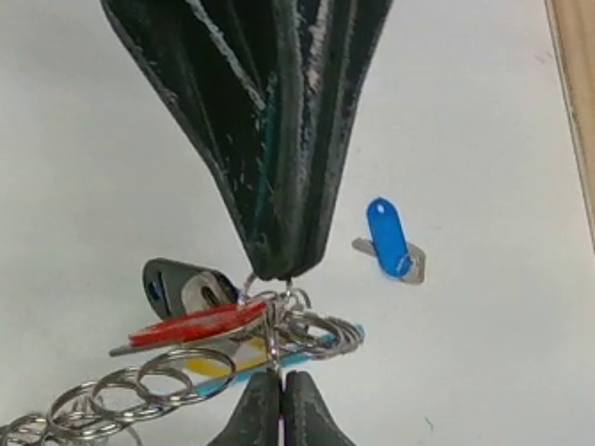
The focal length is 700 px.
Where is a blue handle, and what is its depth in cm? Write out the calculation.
Position in the image: (389, 240)
Endpoints: (378, 200), (399, 275)
Apparent size = √((399 − 378)² + (275 − 200)²) = 78 px
Real size ≈ 4.7 cm
Depth = focal length × real size / apparent size = 700 × 4.7 / 78 = 42.2 cm
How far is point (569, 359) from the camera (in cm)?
47.9
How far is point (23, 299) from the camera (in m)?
0.305
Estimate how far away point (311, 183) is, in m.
0.140
